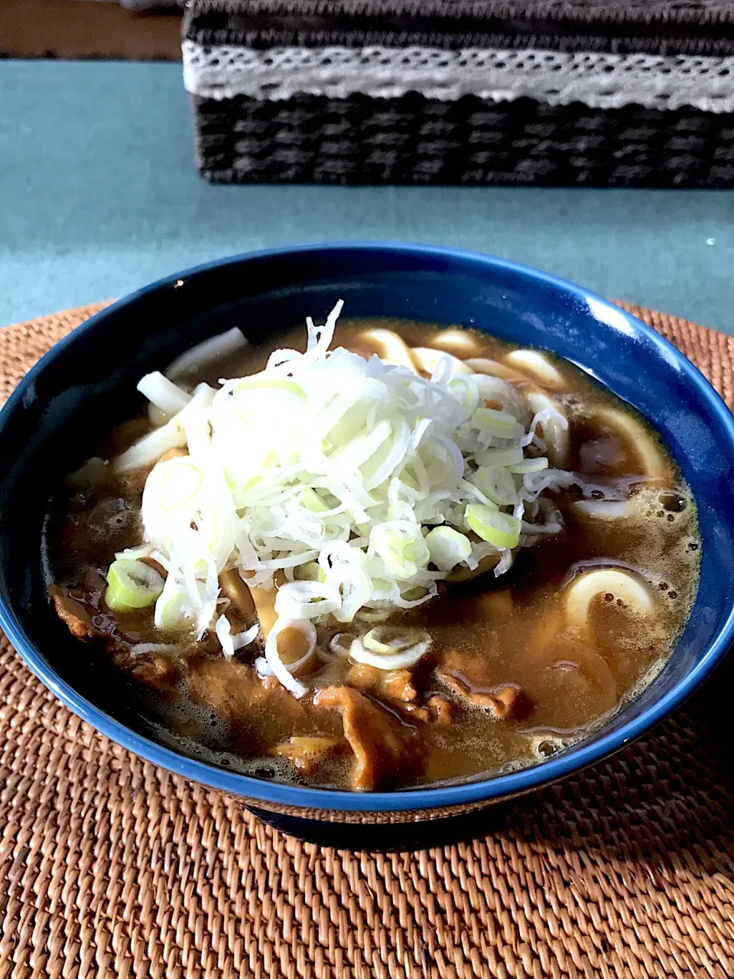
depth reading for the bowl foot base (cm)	32
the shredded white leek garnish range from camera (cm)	34
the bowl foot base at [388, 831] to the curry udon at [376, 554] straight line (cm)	7
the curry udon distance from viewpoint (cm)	34
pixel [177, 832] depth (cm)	33
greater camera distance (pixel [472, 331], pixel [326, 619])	pixel [472, 331]
